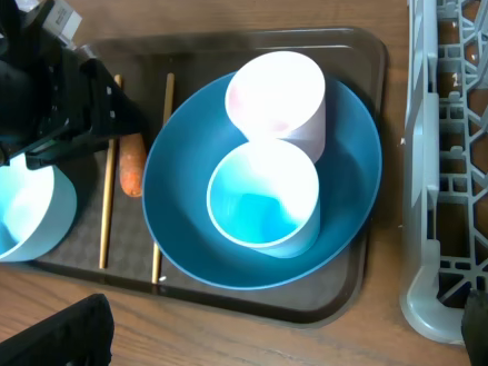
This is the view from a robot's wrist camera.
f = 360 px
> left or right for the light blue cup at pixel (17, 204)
Left.
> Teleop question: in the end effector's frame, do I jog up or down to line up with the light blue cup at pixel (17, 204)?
Down.
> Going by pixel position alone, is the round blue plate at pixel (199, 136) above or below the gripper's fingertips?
Above.
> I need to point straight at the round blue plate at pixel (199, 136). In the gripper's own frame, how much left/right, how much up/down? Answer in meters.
Left by 0.078 meters / down by 0.025 meters.
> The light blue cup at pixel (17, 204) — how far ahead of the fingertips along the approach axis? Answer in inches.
11.0 inches.
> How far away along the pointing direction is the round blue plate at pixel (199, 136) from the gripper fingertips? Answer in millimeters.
264 millimeters.
